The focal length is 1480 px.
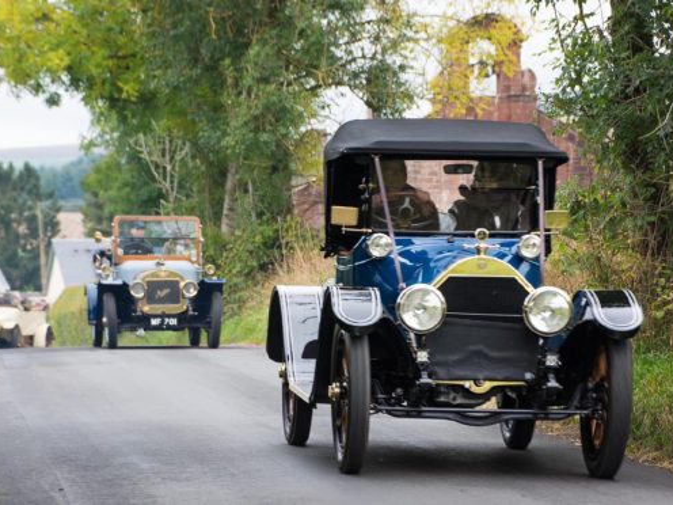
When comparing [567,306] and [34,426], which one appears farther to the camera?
[34,426]

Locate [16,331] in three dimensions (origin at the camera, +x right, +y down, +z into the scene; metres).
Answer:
(-9.35, 2.32, 43.12)

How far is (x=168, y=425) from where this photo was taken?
1183 centimetres

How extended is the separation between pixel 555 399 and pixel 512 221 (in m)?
1.45

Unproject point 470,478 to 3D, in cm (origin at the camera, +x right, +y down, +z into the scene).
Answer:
(81, 137, 894)

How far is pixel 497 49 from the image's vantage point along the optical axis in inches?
1209

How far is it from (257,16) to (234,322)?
19.5 ft

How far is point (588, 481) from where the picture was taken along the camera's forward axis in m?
8.80

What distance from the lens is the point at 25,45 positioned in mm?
34229

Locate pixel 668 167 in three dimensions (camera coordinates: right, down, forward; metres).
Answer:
(2.87, -0.73, 12.79)

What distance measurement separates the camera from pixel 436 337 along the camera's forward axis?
29.5 ft

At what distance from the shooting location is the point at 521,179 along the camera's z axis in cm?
1016

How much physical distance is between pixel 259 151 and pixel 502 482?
2088cm

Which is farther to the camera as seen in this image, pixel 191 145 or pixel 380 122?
pixel 191 145

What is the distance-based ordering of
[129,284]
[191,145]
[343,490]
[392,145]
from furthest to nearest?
[191,145]
[129,284]
[392,145]
[343,490]

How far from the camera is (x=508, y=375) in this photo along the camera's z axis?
894 cm

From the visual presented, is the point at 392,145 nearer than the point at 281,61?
Yes

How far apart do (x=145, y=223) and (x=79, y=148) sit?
124 feet

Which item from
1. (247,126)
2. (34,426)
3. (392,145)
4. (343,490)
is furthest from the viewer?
(247,126)

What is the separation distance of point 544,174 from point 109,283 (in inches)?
571

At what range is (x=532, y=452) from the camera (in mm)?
10464

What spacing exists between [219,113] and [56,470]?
2287cm

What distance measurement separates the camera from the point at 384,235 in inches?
379
